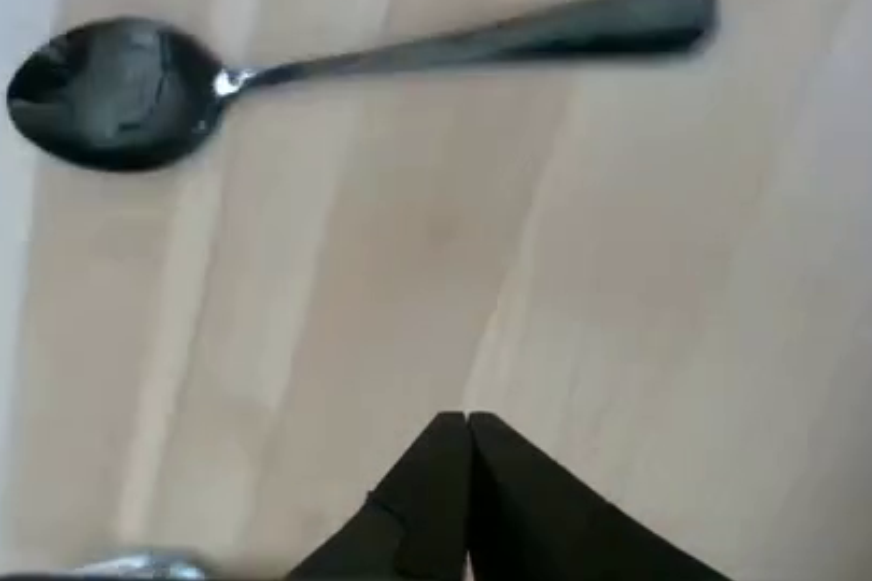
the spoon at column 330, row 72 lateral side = left
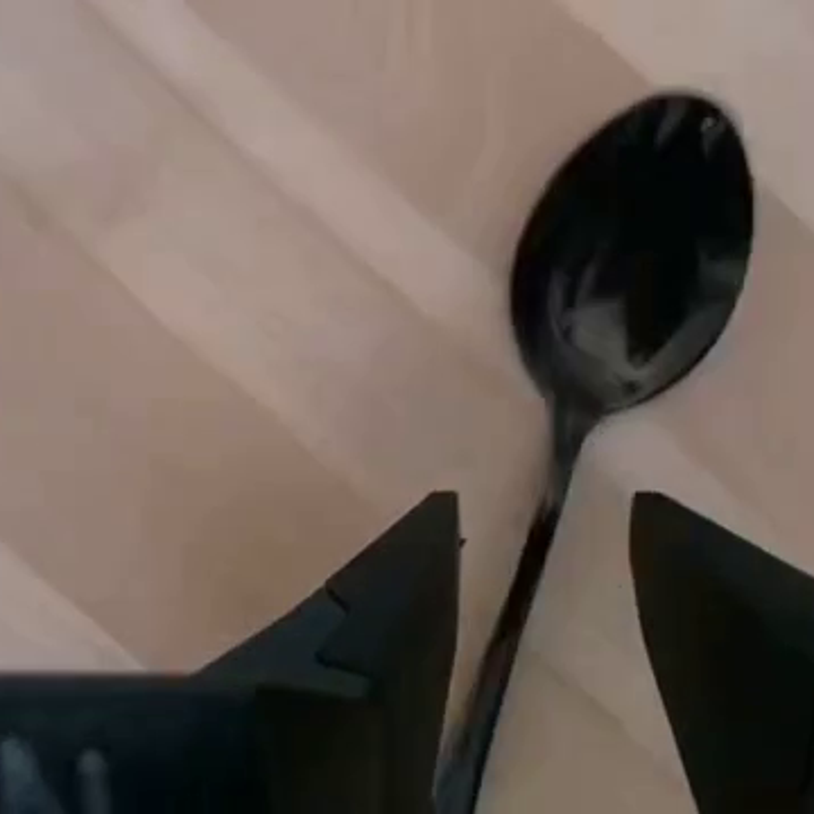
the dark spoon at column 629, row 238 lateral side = right
